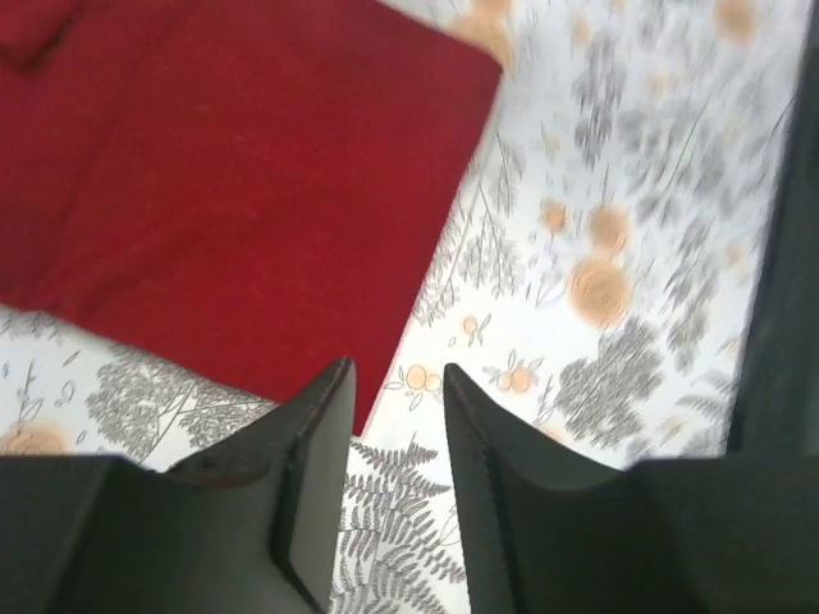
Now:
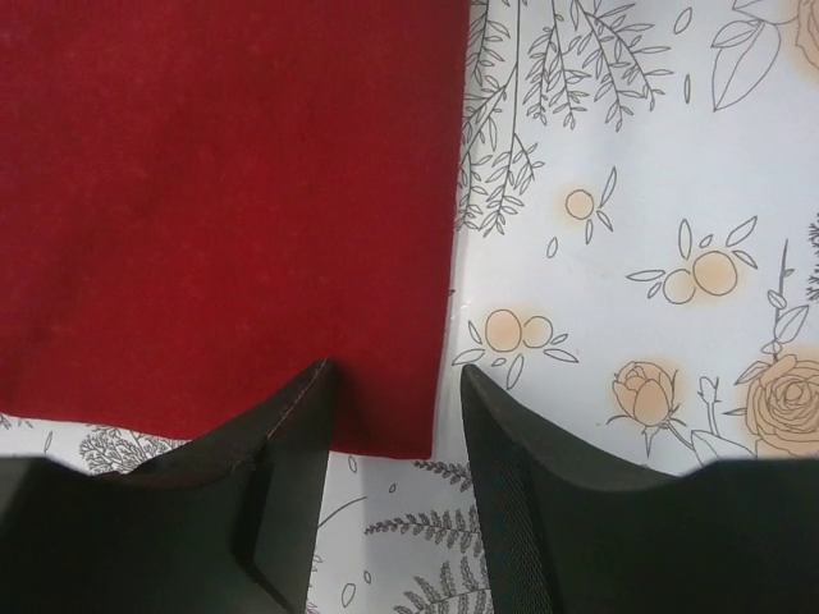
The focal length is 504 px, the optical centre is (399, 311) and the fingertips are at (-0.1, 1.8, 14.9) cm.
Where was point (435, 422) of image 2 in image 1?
[365, 418]
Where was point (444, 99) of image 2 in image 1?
[422, 248]
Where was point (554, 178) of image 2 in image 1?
[462, 308]
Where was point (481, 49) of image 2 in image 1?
[446, 233]
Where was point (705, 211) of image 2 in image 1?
[523, 347]
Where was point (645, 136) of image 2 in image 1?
[506, 304]
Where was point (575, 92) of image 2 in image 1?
[482, 271]
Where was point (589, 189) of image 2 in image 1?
[476, 319]
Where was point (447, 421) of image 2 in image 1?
[371, 419]
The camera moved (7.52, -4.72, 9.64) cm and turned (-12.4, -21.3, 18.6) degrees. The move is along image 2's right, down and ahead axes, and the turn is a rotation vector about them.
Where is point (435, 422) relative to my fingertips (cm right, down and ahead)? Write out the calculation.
Same point in image 1: (365, 418)
Lens distortion: small
Corrected for the turn = (365, 418) rotated by (12.4, 21.3, -18.6) degrees = (573, 285)
Shift in x = 573 - 435 = 138 px
Pixels from centre = 573 - 399 = 174 px
Depth = (focal length * move right - pixels from centre * move ahead) / shift = (504 * 7.52 - 174 * 9.64) / 138 = (3790.08 - 1677.36) / 138 = 2112.72 / 138 = 15.3 cm
Right of the camera = (x - centre x) * depth / focal length = (435 - 399) * 15.3 / 504 = 1.1 cm
Down from the camera = (y - centre y) * depth / focal length = (422 - 311) * 15.3 / 504 = 3.4 cm
Offset = (right, down, depth) - fingertips = (1.1, 3.4, 15.3) - (-0.1, 1.8, 14.9) = (1.2, 1.6, 0.4) cm
Between the fingers? maybe
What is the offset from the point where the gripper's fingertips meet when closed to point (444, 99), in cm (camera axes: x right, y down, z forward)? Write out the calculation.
Same point in image 1: (422, 248)
Lens distortion: small
Corrected for the turn = (422, 248) rotated by (12.4, 21.3, -18.6) degrees = (582, 84)
Shift in x = 582 - 444 = 138 px
Pixels from centre = 582 - 399 = 183 px
Depth = (focal length * move right - pixels from centre * move ahead) / shift = (504 * 7.52 - 183 * 9.64) / 138 = (3790.08 - 1764.12) / 138 = 2025.96 / 138 = 14.7 cm
Right of the camera = (x - centre x) * depth / focal length = (444 - 399) * 14.7 / 504 = 1.3 cm
Down from the camera = (y - centre y) * depth / focal length = (99 - 311) * 14.7 / 504 = -6.2 cm
Offset = (right, down, depth) - fingertips = (1.3, -6.2, 14.7) - (-0.1, 1.8, 14.9) = (1.4, -8.0, -0.2) cm
Between the fingers? no
